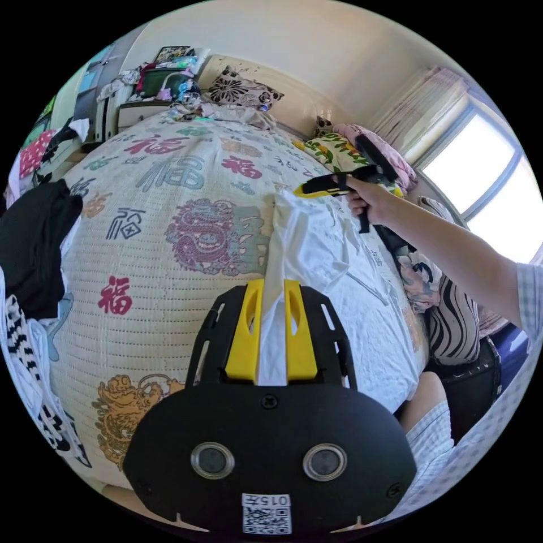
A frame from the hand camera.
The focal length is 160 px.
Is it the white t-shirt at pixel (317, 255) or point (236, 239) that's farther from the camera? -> the white t-shirt at pixel (317, 255)
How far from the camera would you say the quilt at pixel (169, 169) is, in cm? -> 28.3 cm
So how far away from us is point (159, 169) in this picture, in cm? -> 27.0 cm
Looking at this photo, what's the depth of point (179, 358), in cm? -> 16.0 cm
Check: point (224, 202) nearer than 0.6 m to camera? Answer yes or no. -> yes
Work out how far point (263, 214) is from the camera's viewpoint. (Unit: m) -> 0.357 m
